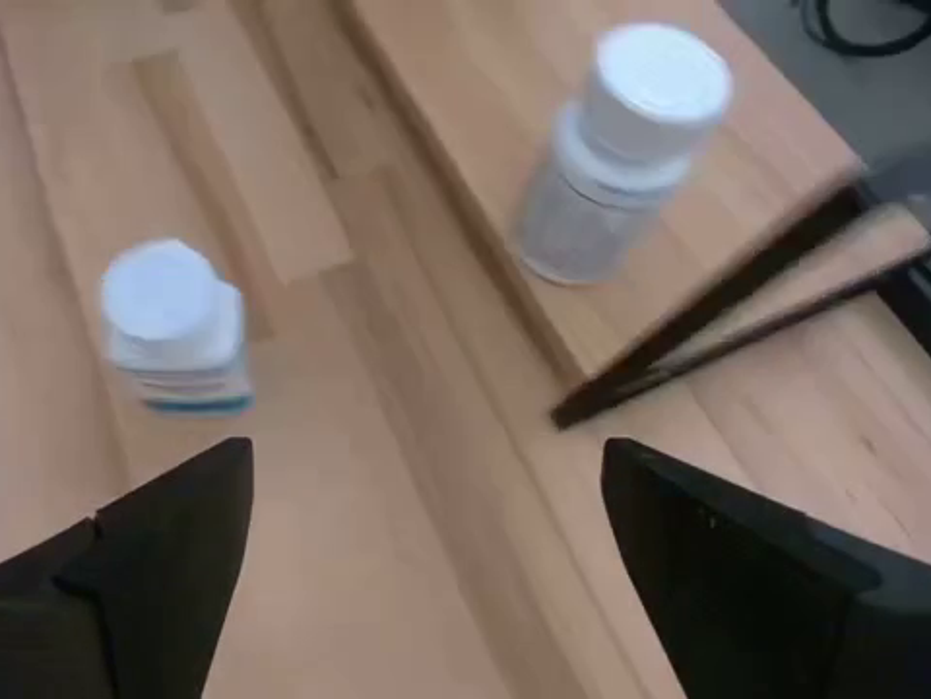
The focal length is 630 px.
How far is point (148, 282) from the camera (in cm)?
22.0
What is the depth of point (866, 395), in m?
0.311
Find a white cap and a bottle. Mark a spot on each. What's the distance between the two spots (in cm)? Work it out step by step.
White cap: at (662, 84), depth ≈ 19.8 cm
Bottle: at (633, 133), depth ≈ 20.2 cm
Offset across the image ≈ 1.6 cm
Depth offset = 20.2 − 19.8 = 0.4 cm
Total distance = √(offset across the image² + depth offset²) = √(1.6² + 0.4²) = 1.6 cm
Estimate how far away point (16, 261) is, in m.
0.309
